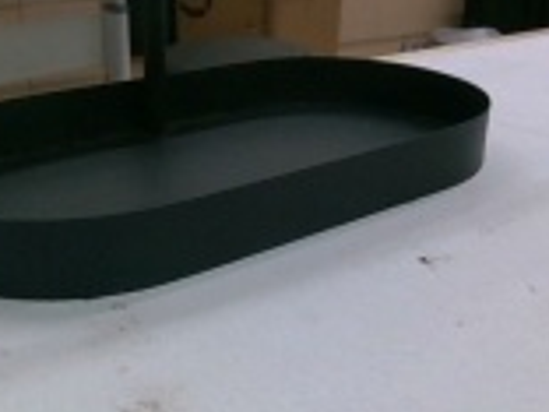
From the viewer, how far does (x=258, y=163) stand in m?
0.384

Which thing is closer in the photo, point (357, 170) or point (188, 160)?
point (357, 170)

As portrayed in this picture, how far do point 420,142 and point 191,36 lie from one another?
2.133 meters

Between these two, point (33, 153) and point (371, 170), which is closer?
point (371, 170)

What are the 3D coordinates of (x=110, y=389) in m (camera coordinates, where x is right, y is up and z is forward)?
(-0.046, -0.051, 0.213)

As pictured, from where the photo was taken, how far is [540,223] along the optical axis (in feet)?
1.059

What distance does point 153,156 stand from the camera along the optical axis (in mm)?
388

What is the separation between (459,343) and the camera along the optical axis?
0.239 meters

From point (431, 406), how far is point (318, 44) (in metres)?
2.208

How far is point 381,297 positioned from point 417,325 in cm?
1.9

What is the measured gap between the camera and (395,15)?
3.271 m

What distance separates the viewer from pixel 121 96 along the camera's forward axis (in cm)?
39.9

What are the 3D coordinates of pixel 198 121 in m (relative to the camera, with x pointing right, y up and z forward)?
(-0.043, 0.048, 0.430)

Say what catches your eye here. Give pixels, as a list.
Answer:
- tray [202, 174]

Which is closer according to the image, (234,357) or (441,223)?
(234,357)

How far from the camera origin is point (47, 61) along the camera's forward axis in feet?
6.427

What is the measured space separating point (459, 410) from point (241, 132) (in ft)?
0.812

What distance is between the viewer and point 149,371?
0.728 ft
